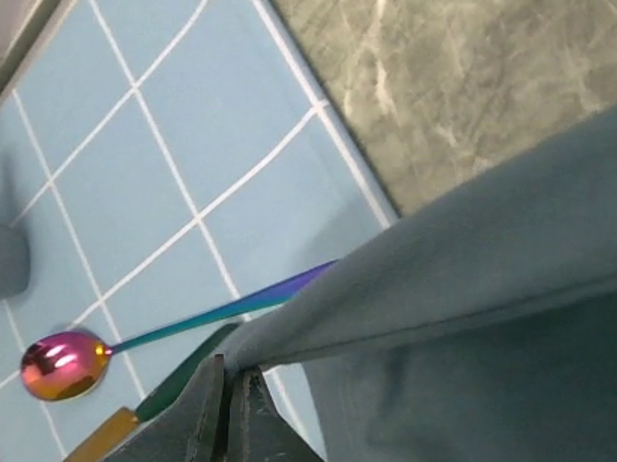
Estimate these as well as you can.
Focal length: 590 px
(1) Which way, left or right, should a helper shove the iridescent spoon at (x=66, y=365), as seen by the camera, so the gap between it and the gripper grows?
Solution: Left
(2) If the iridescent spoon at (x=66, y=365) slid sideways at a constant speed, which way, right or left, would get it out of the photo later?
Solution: Right
